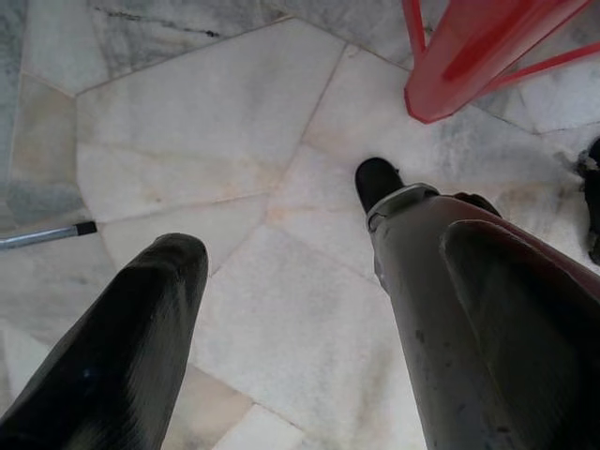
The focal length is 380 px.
**Question:** how far behind the spot at pixel (336, 36), depth-wise, is the spot at pixel (279, 356)? Write numbers in words.
**Answer:** ten centimetres

**Question:** Looking at this photo, what's the depth of the marble floor at (187, 142)? Write numbers in words.
**Answer:** sixty-four centimetres

**Question:** If I'm looking through this camera, how far away is the spot at pixel (433, 164)? Write numbers in words.
**Answer:** fifty-nine centimetres

**Question:** What's the camera's distance to the spot at pixel (246, 390)? Write numbers in words.
**Answer:** seventy centimetres

**Question:** Report the point-to-point distance between the marble floor at (187, 142) and the spot at pixel (246, 390). Write numbers in words.
**Answer:** forty-six centimetres

**Question:** Camera-to-spot at pixel (197, 161) range? Write numbers in words.
**Answer:** sixty-four centimetres

**Question:** Work out how much farther the spot at pixel (29, 353) lies from the camera than the spot at pixel (574, 202) does. Write numbers in words.
**Answer:** twenty centimetres

